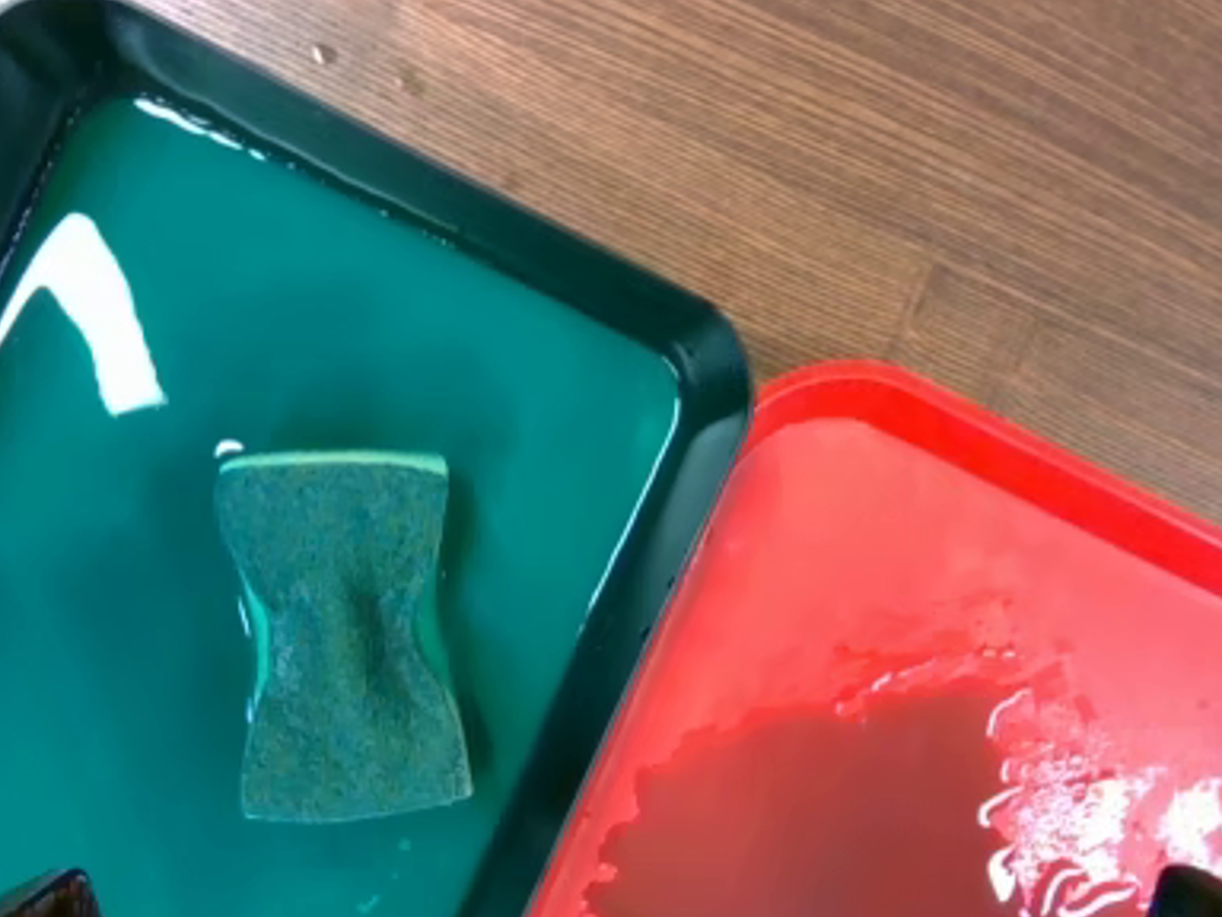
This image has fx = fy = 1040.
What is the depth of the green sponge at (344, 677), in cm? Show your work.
Physical span ~ 8.7 cm
Edges: (328, 452), (355, 820)
Span in the image = sqrt((355 - 328)**2 + (820 - 452)**2) = 369 px
Distance = focal length * physical span / span in the image = 1040 * 8.7 / 369 = 24.5 cm
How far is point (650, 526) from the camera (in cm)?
28.0
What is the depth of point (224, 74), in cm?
23.6
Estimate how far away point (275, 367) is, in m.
0.264
